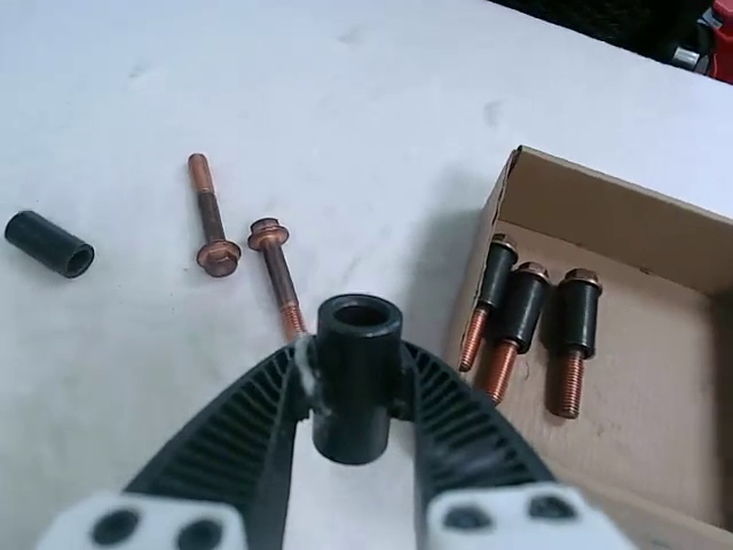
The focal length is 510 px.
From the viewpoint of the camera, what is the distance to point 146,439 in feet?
0.666

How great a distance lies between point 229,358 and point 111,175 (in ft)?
0.384

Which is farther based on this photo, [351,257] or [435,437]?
[351,257]

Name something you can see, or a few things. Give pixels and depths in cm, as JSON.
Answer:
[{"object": "black sleeve", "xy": [356, 400], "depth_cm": 12.0}, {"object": "cardboard box", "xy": [619, 222], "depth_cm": 25.7}]

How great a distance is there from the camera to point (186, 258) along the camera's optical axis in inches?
9.48

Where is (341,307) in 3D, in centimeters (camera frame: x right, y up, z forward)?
(-0.9, -0.8, 12.4)

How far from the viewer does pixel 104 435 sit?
0.662 ft

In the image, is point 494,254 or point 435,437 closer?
point 435,437

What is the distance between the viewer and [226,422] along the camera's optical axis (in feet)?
0.323

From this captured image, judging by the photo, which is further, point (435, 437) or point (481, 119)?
point (481, 119)

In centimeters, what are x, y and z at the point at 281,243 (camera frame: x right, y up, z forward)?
(-4.7, 1.6, 25.0)

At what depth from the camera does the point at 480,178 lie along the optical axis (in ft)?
0.979

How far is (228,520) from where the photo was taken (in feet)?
0.239

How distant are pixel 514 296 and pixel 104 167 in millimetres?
214

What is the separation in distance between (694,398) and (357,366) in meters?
0.211

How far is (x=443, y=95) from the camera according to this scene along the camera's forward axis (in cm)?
33.0

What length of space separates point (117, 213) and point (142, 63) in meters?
0.110

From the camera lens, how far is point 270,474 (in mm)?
89
